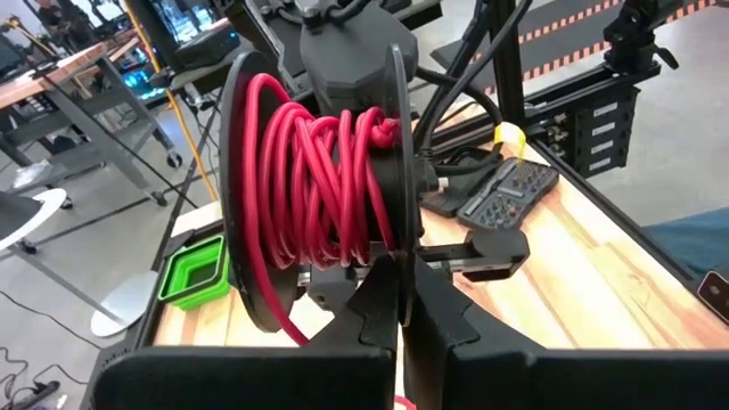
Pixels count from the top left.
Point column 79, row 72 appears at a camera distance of 2.560 m.
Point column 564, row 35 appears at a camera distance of 2.504 m.
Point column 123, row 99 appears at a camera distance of 2.938 m.
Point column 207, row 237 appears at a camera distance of 0.794 m.
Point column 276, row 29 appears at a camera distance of 0.342 m.
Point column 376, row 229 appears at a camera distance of 0.101 m.
